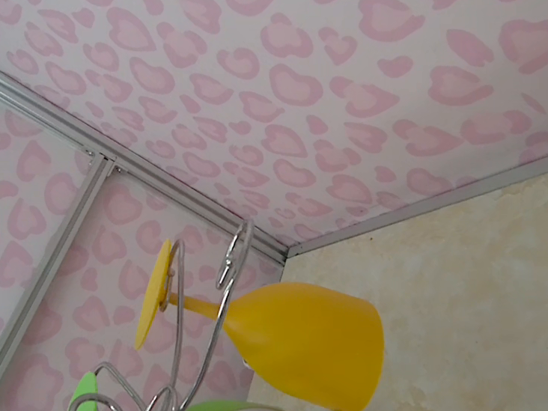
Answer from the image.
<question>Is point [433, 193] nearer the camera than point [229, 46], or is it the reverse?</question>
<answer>point [229, 46]</answer>
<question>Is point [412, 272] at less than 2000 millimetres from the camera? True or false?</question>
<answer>true</answer>
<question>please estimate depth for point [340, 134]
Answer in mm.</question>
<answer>686 millimetres</answer>
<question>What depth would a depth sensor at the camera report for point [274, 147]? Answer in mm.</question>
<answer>764 millimetres</answer>
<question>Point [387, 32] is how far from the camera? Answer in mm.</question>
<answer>525 millimetres</answer>
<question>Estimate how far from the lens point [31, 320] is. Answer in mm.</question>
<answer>805 millimetres</answer>
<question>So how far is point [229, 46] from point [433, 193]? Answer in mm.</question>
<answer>346 millimetres</answer>
